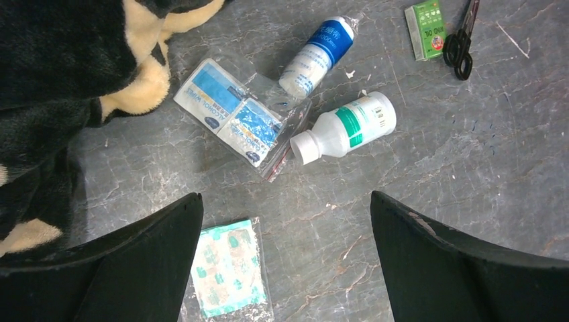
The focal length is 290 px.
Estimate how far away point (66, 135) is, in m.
0.175
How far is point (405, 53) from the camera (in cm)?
32.4
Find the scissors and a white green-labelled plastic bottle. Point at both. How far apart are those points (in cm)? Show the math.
Scissors: at (457, 41), depth ≈ 32.0 cm
White green-labelled plastic bottle: at (348, 127), depth ≈ 26.7 cm
Gap across the image ≈ 16.7 cm
Depth gap = 32.0 - 26.7 = 5.3 cm
Total distance = sqrt(gap across the image^2 + depth gap^2) = sqrt(16.7^2 + 5.3^2) = 17.5 cm
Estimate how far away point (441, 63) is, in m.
0.337
